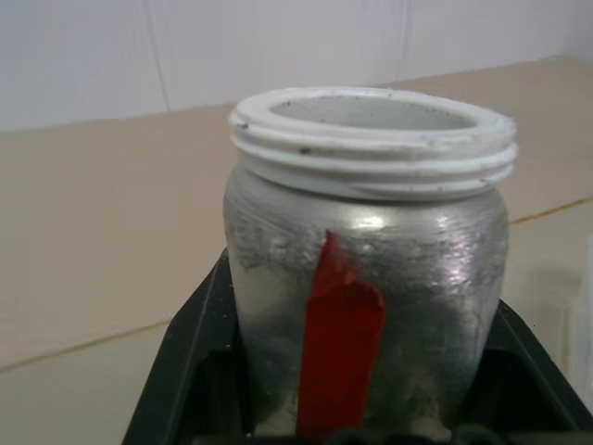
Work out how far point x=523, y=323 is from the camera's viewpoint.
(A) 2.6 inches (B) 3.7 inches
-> (A) 2.6 inches
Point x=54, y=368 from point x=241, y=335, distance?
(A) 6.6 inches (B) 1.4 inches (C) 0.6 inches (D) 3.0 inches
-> (A) 6.6 inches
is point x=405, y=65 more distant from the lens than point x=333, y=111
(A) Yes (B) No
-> (A) Yes
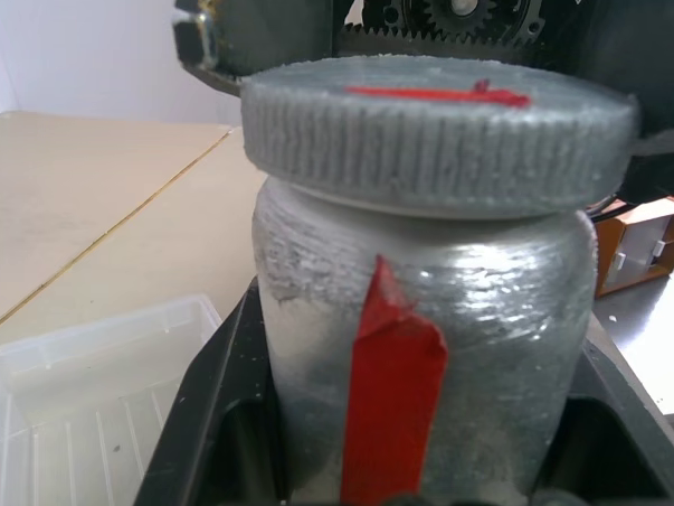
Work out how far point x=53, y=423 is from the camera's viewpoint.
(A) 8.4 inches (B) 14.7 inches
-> (A) 8.4 inches
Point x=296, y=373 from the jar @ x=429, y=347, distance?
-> 0.7 inches.
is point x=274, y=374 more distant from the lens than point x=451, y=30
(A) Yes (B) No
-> (B) No
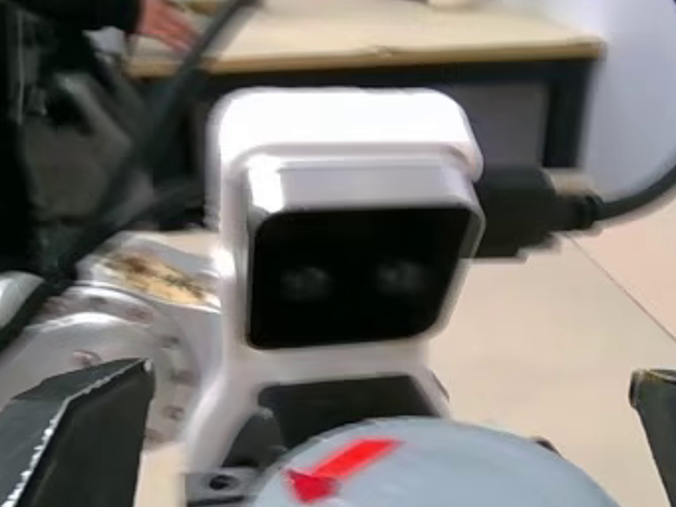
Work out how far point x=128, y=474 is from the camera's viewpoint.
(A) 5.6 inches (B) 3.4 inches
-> (B) 3.4 inches
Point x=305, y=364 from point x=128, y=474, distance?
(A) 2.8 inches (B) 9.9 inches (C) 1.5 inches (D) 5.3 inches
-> (A) 2.8 inches
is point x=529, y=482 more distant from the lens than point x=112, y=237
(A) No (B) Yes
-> (A) No
